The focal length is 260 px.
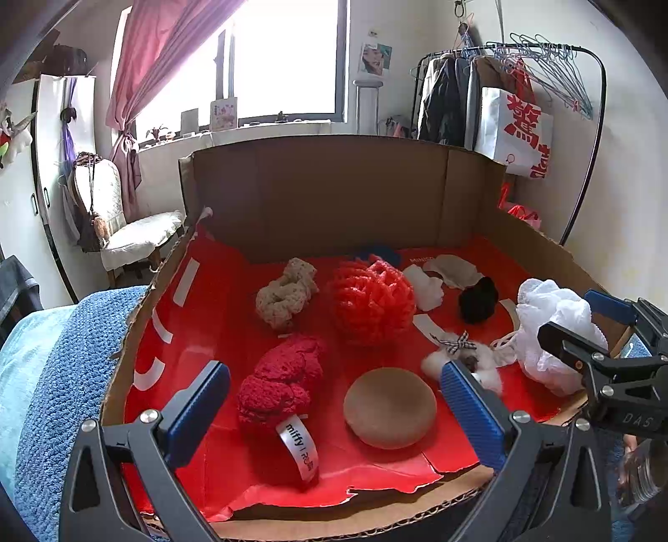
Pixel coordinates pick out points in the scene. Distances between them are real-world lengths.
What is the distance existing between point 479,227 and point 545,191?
0.872 meters

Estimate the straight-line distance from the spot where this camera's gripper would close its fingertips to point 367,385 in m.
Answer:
0.034

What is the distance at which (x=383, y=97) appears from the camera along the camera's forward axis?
51.87 inches

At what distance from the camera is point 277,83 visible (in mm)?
1281

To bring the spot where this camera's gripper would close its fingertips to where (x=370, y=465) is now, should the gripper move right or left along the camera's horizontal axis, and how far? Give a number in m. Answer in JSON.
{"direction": "right", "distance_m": 0.019}

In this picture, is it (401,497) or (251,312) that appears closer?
(401,497)

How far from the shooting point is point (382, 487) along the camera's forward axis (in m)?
0.091

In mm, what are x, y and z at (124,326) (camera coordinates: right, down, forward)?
(-205, 36, 185)

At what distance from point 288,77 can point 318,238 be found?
1.728 metres

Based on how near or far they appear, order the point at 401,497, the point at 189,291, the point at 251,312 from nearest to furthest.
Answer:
the point at 401,497 < the point at 189,291 < the point at 251,312

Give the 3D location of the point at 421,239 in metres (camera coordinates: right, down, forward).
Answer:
(0.111, -0.065, 0.314)

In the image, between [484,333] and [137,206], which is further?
[137,206]

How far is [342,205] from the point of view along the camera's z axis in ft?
0.871

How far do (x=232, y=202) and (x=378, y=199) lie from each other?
156 millimetres

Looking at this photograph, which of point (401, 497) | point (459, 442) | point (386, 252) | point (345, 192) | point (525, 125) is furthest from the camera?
point (525, 125)

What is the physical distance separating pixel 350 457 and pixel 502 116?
1.008 meters

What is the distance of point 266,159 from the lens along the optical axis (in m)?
0.217

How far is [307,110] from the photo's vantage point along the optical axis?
1436 millimetres

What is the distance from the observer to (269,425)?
0.112 metres

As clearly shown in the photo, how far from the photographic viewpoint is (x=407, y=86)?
1273mm

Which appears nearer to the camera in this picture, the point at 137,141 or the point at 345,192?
the point at 345,192

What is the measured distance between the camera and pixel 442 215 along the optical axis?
29.7cm

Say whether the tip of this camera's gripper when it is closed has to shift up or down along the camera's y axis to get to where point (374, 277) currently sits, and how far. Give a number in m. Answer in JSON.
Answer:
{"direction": "up", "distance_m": 0.043}

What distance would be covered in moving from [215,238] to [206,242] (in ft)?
0.065

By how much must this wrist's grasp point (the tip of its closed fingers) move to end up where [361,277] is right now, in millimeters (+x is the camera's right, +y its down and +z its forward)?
(17, -43, 34)

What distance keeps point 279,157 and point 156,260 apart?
51.97 inches

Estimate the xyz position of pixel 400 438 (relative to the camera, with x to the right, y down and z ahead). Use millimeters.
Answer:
(35, 80, 119)
